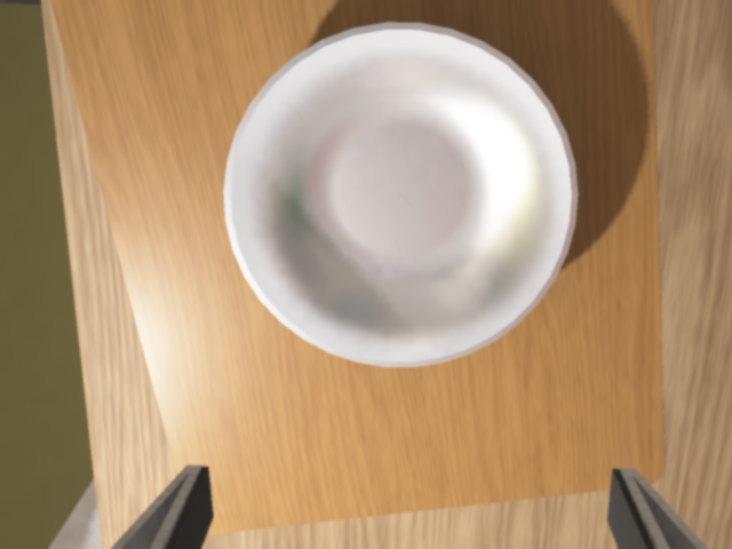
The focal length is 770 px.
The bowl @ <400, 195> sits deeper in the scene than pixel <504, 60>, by 0.056 metres.
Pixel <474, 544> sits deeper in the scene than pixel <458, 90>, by 0.099 metres.
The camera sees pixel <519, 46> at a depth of 0.365 metres.
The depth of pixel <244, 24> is 0.368 metres.
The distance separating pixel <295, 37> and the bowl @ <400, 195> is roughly 0.091 metres.
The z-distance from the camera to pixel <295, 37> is 0.369 metres.
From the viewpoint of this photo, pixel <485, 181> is 0.383 metres away.
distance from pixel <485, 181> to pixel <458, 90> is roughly 0.048 metres
